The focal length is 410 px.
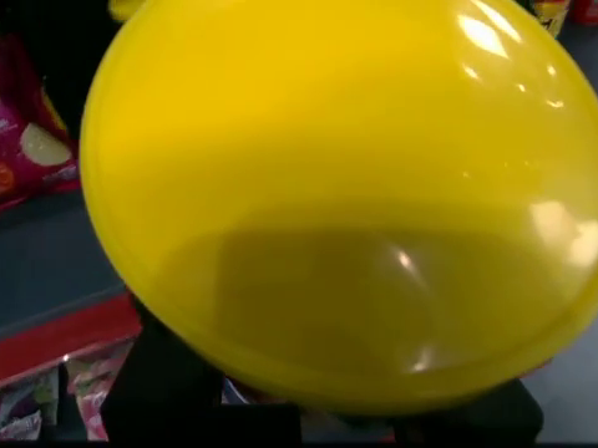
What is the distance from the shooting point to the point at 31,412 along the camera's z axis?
26.03 inches

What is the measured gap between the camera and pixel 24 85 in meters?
0.43

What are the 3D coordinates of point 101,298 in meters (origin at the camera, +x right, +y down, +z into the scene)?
(-0.175, 0.066, 0.348)

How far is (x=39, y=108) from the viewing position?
0.44 m

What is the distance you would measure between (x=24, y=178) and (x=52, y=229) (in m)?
0.08

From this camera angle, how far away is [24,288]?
359 mm

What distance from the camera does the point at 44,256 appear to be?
38.6cm

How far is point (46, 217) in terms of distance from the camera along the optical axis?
1.412 ft

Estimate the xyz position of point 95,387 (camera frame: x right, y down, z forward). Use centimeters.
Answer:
(-34.8, 28.1, 66.5)

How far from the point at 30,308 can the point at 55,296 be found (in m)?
0.02

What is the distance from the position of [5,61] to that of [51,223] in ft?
0.60

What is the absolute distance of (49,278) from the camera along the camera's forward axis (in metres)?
0.37

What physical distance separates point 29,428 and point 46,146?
49.2cm

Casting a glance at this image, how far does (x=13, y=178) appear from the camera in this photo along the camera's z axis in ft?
1.41

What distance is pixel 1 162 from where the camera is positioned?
0.42m

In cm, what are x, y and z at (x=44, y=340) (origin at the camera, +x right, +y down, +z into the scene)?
(-22.5, 10.3, 34.1)
